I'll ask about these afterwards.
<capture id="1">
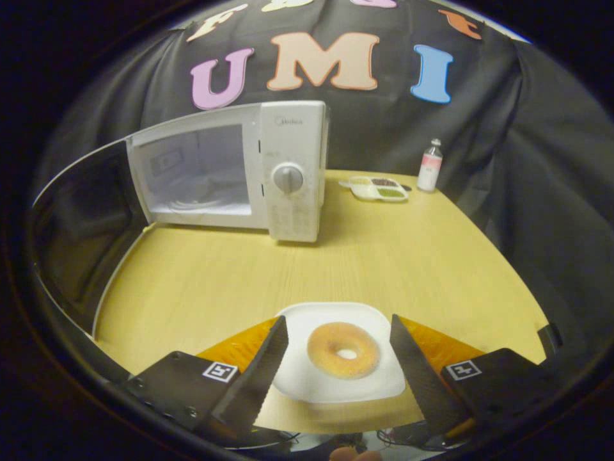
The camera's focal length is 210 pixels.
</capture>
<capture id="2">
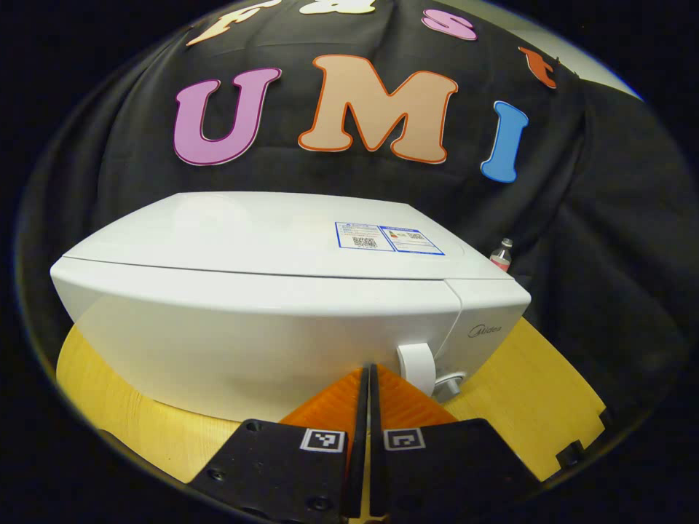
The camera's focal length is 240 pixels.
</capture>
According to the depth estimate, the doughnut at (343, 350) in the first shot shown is 18.7 cm from the camera.
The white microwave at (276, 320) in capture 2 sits 10.1 cm from the camera.
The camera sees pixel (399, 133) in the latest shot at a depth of 44.0 cm.
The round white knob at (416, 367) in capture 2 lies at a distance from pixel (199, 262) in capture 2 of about 14.6 cm.
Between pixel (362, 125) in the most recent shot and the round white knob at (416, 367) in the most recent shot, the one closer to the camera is the round white knob at (416, 367) in the most recent shot.
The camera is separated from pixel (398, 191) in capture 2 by 52.2 cm.
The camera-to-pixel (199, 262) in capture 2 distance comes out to 11.9 cm.
